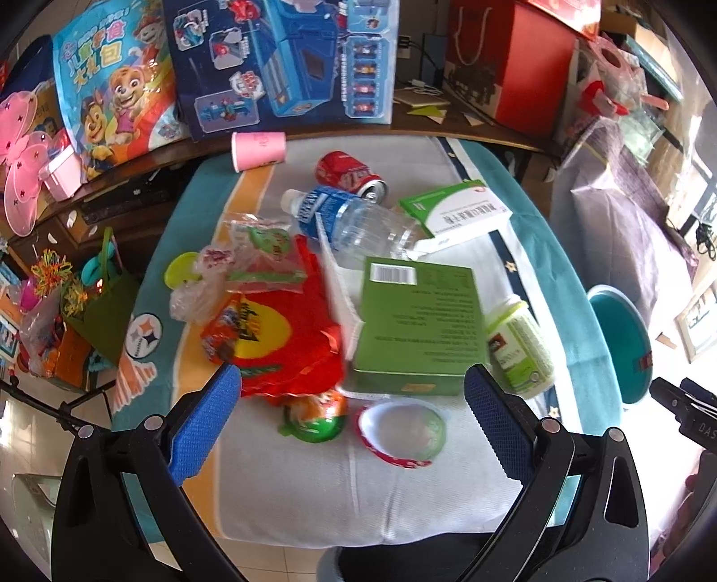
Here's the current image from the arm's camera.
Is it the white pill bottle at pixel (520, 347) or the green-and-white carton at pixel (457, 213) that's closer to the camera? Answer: The white pill bottle is closer.
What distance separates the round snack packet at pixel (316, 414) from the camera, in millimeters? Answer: Somewhere near 194 millimeters.
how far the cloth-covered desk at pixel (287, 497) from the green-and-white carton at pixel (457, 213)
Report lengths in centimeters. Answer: I get 34.2 centimeters.
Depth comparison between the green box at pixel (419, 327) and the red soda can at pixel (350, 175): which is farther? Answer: The red soda can sits farther back.
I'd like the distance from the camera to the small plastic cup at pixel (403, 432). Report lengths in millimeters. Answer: The small plastic cup at pixel (403, 432) sits about 202 millimeters away.
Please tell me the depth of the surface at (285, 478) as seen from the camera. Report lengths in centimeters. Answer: 18.2 centimeters, roughly.
